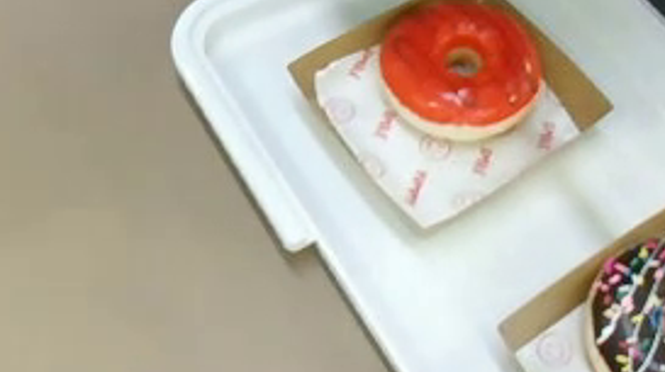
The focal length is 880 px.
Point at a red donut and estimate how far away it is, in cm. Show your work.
Pixel: (461, 59)
Edges: (381, 70), (539, 70)
Apparent span = 539 − 381 = 158 px
Physical span ≈ 9.1 cm
Distance from the camera = focal length × physical span ÷ apparent span = 880 × 9.1 ÷ 158 = 50.7 cm
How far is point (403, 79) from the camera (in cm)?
49.3
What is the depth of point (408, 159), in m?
0.499
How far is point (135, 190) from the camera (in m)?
0.486
